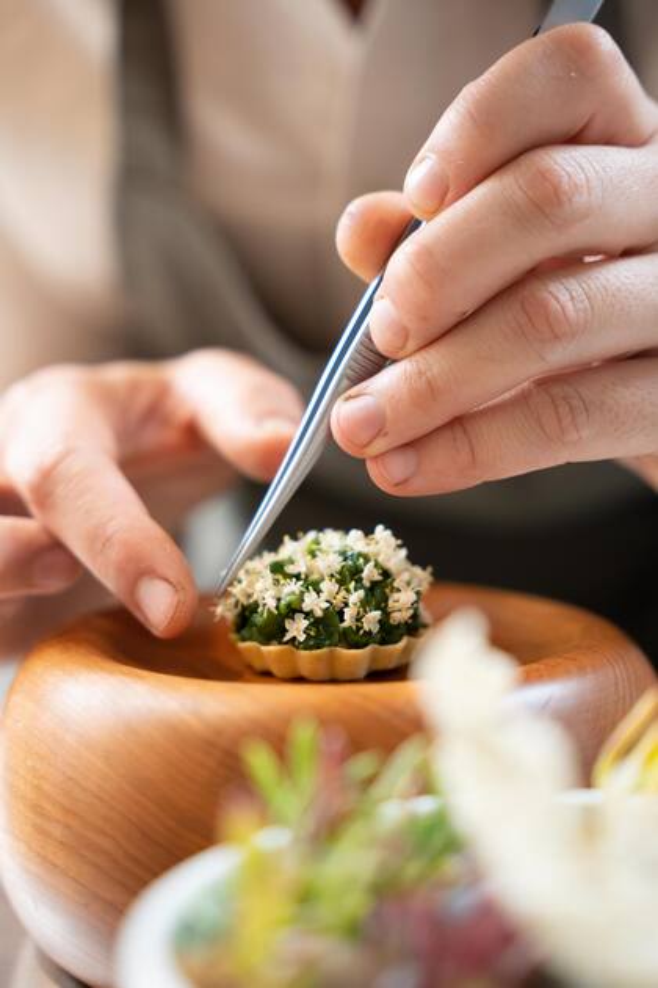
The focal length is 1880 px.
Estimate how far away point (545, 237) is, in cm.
38.2
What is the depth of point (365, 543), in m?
0.416
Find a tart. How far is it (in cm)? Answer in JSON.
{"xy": [328, 606], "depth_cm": 39.8}
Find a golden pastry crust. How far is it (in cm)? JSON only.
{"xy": [328, 659], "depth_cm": 39.5}
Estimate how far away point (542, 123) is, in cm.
38.4
